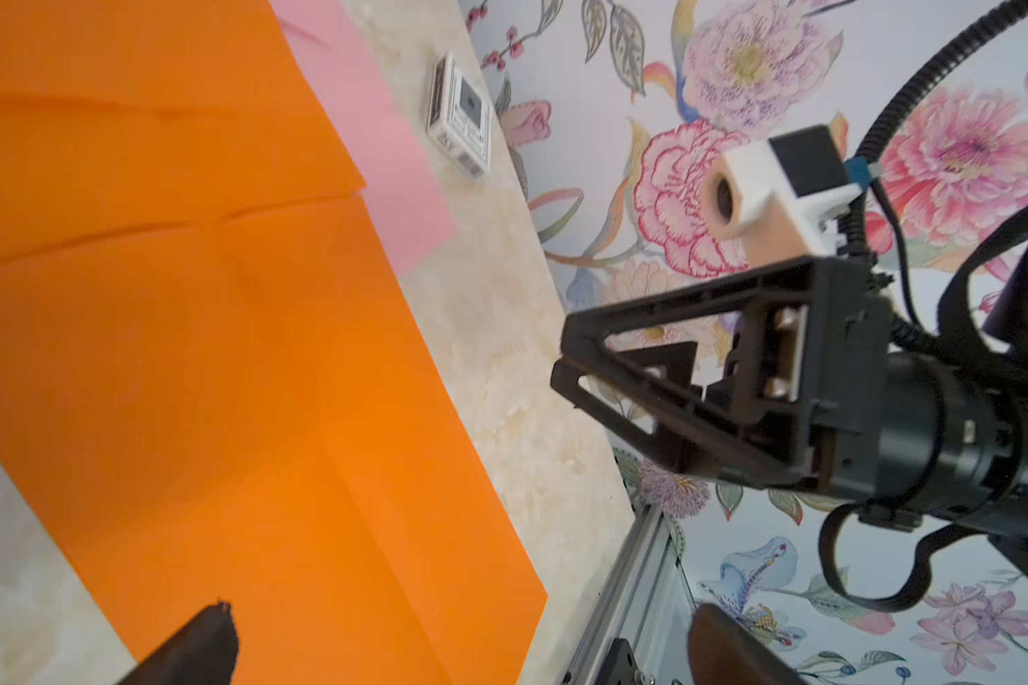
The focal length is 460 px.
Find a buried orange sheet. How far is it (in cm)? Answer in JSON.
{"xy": [196, 385], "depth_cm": 19.6}
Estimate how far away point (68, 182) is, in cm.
17.8
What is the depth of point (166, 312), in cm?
19.4
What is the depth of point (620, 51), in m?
0.50
